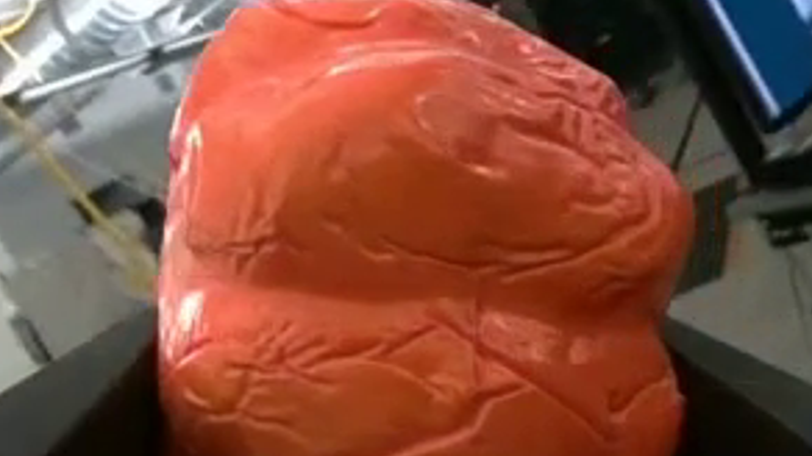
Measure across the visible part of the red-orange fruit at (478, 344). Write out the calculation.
Actual span ~ 5.2 cm
Edges: (156, 314), (669, 362)
Apparent span = sqrt((669 - 156)**2 + (362 - 314)**2) = 515 px
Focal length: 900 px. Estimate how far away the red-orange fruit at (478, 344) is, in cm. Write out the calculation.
Depth = focal length * actual span / apparent span = 900 * 5.2 / 515 = 9.1 cm
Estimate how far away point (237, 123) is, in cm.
9.2
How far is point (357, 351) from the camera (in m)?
0.084
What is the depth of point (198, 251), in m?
0.092
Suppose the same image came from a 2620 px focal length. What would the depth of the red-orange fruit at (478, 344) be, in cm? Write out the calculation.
Depth = focal length * actual span / apparent span = 2620 * 5.2 / 515 = 26.5 cm
